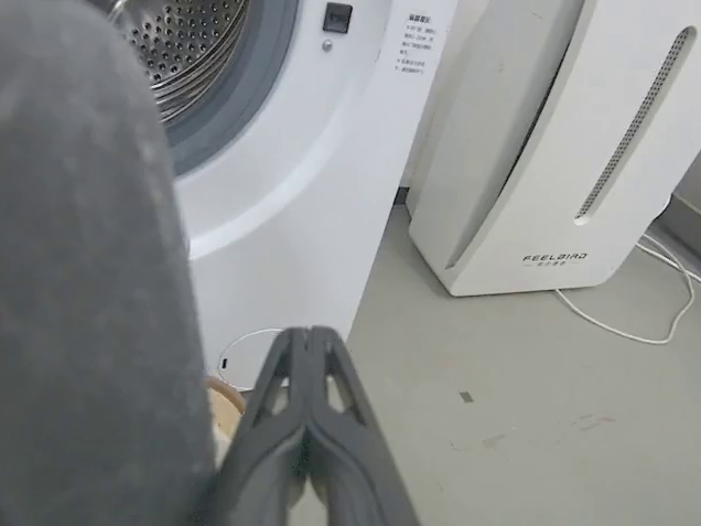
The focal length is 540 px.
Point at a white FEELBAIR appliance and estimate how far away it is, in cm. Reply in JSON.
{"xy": [629, 20], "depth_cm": 67.1}
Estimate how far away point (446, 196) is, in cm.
97.8
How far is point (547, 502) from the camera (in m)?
0.703
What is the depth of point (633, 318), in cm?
106.4
